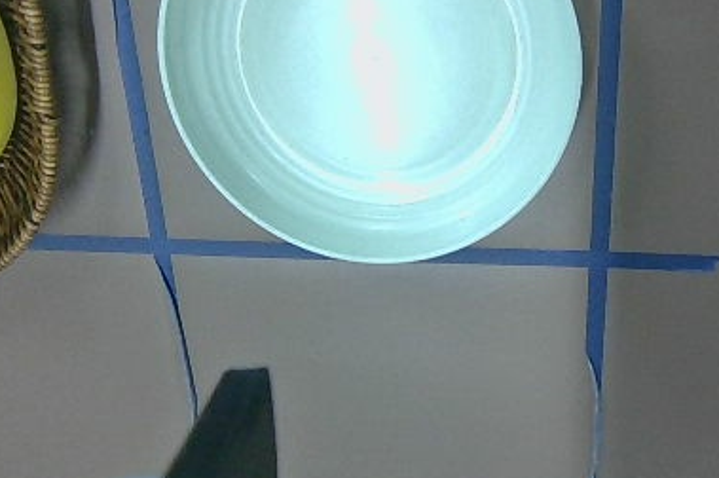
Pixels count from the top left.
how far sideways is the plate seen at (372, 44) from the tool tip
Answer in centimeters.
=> 6.5 centimetres left.
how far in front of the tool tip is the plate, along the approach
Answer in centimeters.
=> Roughly 27.4 centimetres ahead of the tips.
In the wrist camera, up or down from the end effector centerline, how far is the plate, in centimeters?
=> Moving 4.2 centimetres up aligns it.
